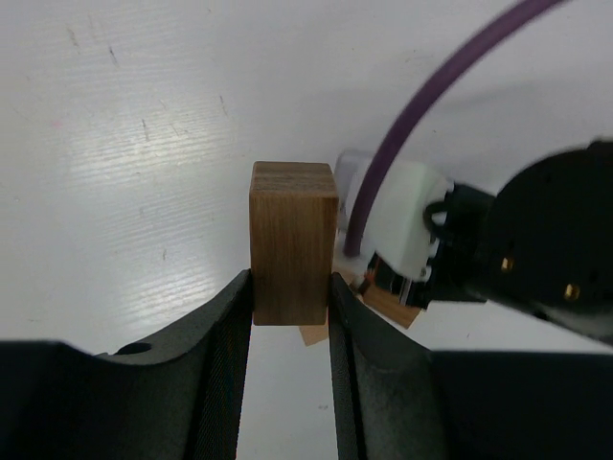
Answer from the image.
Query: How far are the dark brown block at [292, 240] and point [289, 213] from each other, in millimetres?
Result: They're about 10 millimetres apart.
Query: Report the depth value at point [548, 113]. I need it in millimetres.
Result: I'd say 355 millimetres.
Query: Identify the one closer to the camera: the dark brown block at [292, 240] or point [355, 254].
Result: That's the dark brown block at [292, 240].
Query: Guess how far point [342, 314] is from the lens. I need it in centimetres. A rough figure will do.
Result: 10 centimetres from the camera.
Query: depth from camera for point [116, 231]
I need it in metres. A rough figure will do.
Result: It's 0.31 metres away.
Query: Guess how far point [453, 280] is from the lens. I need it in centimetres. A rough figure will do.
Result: It's 23 centimetres away.
